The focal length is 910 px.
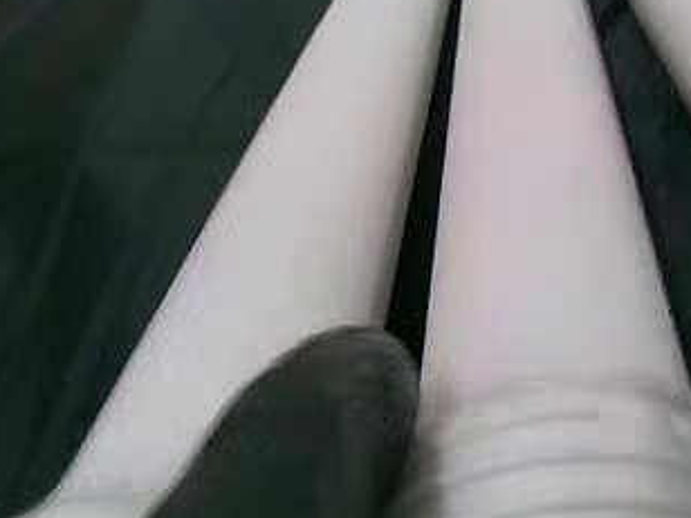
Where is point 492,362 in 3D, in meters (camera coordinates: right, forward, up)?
(0.017, 0.105, -0.012)

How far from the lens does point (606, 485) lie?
0.075 meters

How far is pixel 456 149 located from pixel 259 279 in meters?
0.049

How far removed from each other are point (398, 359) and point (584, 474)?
24 millimetres

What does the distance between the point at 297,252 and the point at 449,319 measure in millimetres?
36

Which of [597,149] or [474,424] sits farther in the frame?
[597,149]

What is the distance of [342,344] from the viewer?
0.300 feet

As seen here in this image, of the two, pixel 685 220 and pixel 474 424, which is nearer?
pixel 474 424

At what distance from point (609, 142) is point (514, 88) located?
24mm

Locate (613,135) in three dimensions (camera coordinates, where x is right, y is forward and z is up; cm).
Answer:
(4.9, 16.1, 2.3)

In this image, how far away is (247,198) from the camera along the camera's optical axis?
162mm

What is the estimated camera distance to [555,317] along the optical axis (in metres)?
0.113

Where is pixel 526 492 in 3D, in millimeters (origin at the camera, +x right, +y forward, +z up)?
(15, 76, -20)

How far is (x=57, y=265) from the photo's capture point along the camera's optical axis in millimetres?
245

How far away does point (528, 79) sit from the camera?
0.571 feet

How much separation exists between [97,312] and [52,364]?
16 mm

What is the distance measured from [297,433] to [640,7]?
16.4 centimetres

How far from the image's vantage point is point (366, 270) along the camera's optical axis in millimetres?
151

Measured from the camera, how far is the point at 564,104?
164 millimetres

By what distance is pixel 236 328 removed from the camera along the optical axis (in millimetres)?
129
